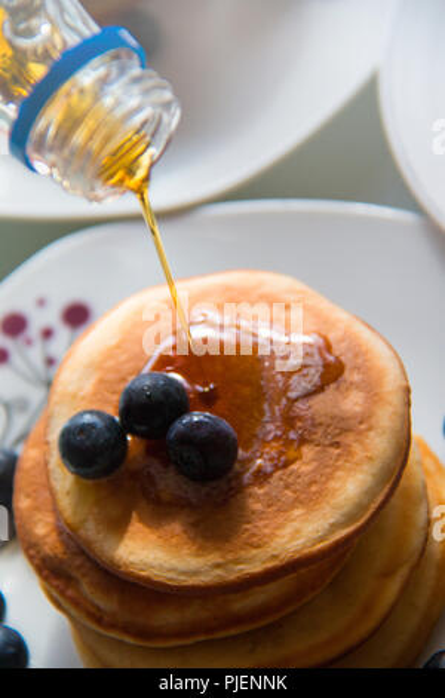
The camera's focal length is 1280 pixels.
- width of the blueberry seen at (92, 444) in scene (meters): 0.016
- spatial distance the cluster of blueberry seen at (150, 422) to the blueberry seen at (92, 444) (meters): 0.015
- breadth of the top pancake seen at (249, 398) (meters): 0.090
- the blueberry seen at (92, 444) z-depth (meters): 0.307
